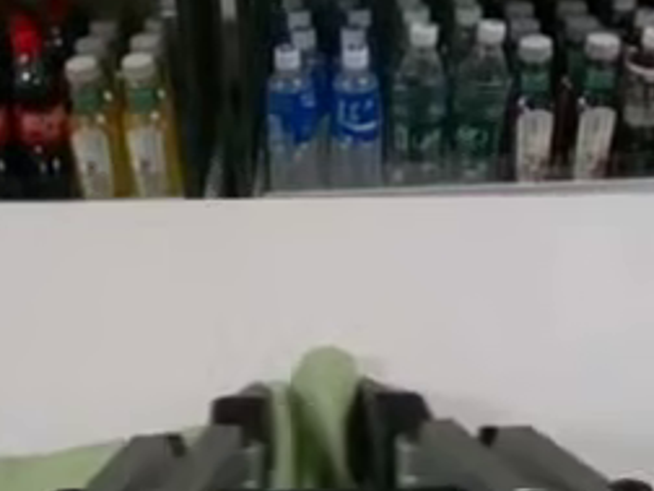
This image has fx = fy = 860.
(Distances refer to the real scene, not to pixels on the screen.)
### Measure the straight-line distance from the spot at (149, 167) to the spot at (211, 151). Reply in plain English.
Approximately 10.9 cm.

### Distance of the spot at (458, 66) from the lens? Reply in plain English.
The spot at (458, 66) sits about 103.5 cm away.

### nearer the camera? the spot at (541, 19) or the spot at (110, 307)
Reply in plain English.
the spot at (110, 307)

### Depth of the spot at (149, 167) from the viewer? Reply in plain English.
Estimated at 109.2 cm.

